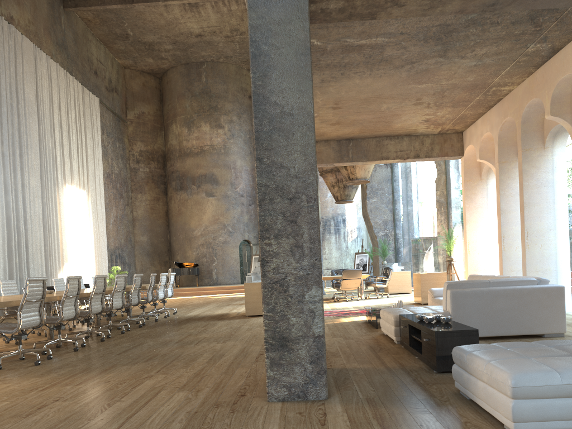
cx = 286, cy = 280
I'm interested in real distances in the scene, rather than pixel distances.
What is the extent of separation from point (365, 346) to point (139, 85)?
2381 cm

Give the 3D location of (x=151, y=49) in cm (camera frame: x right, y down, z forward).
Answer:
(-628, -1082, 2295)

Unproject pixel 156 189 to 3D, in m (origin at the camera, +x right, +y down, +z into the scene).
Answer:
(-6.83, -4.85, 25.92)

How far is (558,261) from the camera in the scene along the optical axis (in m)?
30.4

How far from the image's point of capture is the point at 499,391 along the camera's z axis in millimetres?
2743

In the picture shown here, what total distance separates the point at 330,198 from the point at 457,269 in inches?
290

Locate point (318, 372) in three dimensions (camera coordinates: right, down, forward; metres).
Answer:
(0.23, 0.67, 3.58)

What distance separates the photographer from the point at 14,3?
49.9ft

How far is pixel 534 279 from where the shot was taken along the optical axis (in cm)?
596

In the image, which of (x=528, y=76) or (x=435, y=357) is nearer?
(x=435, y=357)

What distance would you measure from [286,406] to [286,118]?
6.75 feet

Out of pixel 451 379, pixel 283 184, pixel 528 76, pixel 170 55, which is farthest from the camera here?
pixel 170 55

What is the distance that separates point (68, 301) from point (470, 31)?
6.36 m

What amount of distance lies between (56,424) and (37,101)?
15804mm

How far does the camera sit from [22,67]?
49.8 ft

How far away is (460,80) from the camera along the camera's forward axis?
7881 mm

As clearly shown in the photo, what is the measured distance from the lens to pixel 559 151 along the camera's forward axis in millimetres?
30603

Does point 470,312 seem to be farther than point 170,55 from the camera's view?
No

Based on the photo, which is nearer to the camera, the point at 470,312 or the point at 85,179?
the point at 470,312

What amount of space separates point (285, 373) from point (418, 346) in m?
2.21

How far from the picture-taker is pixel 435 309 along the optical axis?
6.21 meters

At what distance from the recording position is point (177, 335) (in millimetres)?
7766

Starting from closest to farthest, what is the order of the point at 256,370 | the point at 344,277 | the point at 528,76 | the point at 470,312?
the point at 256,370 → the point at 470,312 → the point at 528,76 → the point at 344,277
